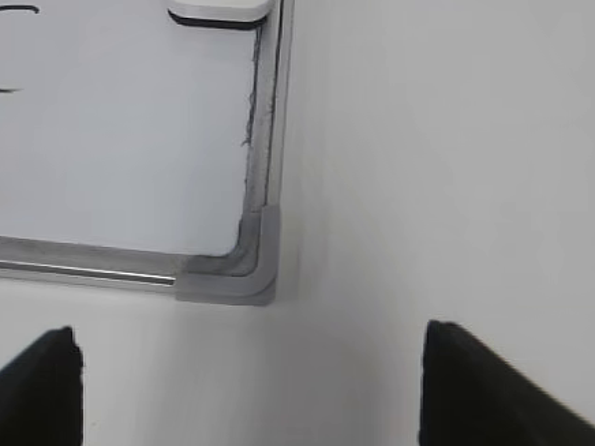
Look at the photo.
What's the depth of the spot at pixel column 412, row 124 in this frame in metres? -> 0.361 m.
How far does the spot at pixel column 501, row 326 sit from the spot at pixel column 385, row 337 in metres? -> 0.056 m.
From the camera, how far is the spot at pixel column 501, row 326 in metres? -> 0.325 m.
Is the spot at pixel column 385, row 337 at less than 0.2 m from the camera? Reply YES or NO. -> NO.
Camera-to-spot at pixel column 238, row 411 range in metres? -> 0.297 m.
From where the camera is, is the spot at pixel column 575, row 212 the more distant one compared to the spot at pixel column 347, row 397? Reply YES or NO. -> YES.
Camera distance of the spot at pixel column 311, row 306 in metres? -> 0.319 m.
